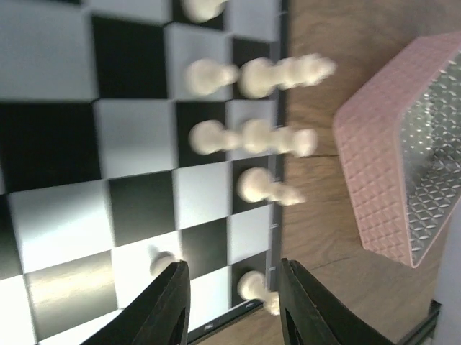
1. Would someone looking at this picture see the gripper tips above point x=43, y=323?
Yes
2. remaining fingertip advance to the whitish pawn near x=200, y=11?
7 cm
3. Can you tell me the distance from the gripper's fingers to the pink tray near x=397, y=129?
16 cm
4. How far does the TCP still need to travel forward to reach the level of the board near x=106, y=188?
3 cm
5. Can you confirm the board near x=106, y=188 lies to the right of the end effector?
No
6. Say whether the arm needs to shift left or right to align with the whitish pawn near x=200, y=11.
Left
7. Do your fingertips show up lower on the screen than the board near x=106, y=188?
Yes
